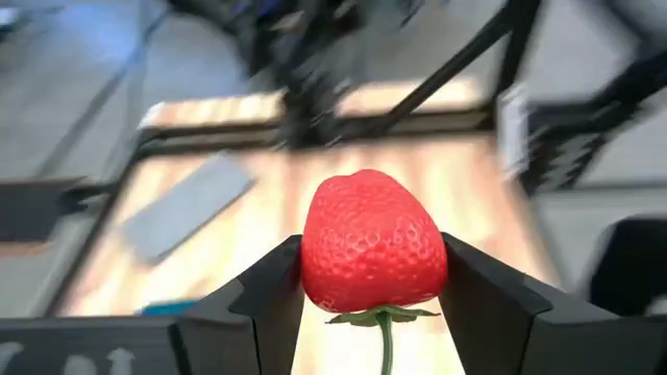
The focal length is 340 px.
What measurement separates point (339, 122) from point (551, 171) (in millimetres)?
468

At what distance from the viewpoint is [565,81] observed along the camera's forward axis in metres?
2.009

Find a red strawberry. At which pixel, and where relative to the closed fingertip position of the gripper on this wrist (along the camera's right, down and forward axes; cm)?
(372, 242), offset (-0.1, -0.6, -2.3)

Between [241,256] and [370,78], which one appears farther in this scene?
[370,78]

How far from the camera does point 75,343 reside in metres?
0.036

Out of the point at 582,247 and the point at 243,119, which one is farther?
the point at 582,247

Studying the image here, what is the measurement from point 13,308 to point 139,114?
1.331 m

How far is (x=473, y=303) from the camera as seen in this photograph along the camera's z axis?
0.078 meters

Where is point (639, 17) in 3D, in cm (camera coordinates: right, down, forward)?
(51.2, -29.4, 56.8)

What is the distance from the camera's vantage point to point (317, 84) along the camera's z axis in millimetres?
582

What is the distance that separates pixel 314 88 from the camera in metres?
0.583

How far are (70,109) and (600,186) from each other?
3319 millimetres

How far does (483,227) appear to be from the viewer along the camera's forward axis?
53.3cm

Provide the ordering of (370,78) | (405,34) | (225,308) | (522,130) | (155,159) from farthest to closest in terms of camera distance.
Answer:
(405,34), (370,78), (155,159), (522,130), (225,308)

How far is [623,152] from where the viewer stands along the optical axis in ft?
5.455

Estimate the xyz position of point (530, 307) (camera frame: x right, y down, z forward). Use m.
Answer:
(0.035, 0.021, 0.060)

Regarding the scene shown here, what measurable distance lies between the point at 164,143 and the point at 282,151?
262 mm

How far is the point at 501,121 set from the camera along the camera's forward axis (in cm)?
60.4
